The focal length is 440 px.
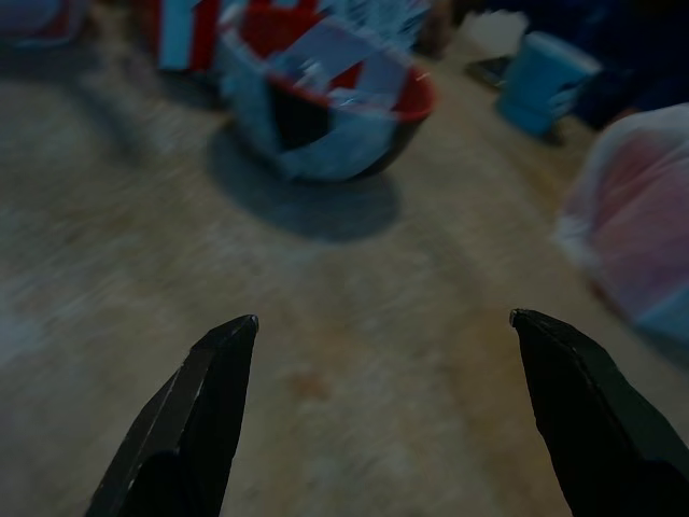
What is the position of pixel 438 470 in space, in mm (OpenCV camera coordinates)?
(42, 97, 193)

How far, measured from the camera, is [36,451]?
0.148 metres

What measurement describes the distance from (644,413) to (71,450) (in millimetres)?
171

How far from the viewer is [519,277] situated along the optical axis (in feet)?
1.045

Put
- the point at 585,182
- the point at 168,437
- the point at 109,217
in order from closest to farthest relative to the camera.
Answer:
the point at 168,437, the point at 109,217, the point at 585,182

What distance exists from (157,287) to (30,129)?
130 mm

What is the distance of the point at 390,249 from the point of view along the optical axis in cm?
28.6

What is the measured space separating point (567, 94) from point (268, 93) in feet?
1.241

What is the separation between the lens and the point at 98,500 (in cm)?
6.0

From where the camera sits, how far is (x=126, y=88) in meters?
0.301

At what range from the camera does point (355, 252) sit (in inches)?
10.74

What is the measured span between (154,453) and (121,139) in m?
0.254

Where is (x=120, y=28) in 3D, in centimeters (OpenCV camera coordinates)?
(-17.6, -17.5, 34.2)

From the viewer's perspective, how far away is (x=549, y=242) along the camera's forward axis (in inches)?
14.39

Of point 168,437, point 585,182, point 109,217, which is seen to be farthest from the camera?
point 585,182

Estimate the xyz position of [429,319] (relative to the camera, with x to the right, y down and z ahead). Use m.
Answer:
(0.049, 0.039, 0.255)

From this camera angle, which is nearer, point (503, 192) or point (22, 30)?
point (22, 30)

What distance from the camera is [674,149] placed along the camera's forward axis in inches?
11.24

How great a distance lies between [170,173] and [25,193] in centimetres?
7.3

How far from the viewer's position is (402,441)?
0.646 feet

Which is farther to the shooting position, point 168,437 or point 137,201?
point 137,201

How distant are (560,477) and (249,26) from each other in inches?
11.98

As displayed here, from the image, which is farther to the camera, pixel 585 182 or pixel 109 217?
pixel 585 182
